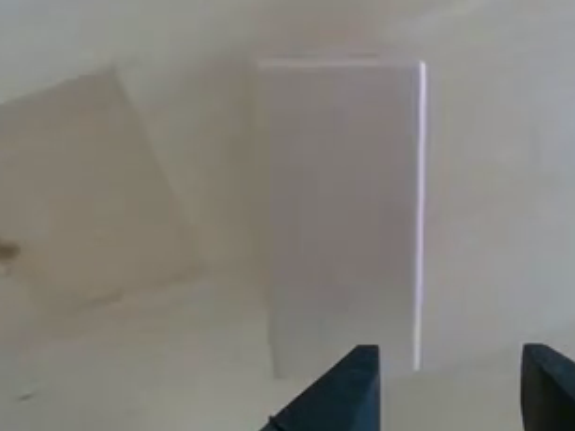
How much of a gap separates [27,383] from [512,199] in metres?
0.131

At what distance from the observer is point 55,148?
0.467ft

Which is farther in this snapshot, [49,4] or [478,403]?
[478,403]

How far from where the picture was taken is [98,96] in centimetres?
13.9

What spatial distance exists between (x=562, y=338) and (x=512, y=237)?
37mm

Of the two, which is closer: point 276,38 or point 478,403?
point 276,38

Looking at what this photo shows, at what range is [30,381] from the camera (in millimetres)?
162

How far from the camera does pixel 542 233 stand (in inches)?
5.87

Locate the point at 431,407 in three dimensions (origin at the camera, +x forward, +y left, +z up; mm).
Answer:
(167, -41, -55)

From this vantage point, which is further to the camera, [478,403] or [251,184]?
[478,403]

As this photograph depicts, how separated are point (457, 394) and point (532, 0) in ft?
0.343

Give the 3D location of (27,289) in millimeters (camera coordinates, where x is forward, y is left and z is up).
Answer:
(153, 61, -18)

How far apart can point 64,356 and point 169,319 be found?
28 mm

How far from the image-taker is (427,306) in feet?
0.510

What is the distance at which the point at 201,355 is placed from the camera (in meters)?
0.160

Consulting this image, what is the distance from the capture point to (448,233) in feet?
0.489

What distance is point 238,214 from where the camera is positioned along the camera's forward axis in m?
0.147

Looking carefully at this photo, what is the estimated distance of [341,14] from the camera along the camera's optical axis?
0.133 m

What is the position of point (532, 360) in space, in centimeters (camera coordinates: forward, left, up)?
(9.1, -3.9, -2.3)

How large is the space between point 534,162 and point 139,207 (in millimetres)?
94
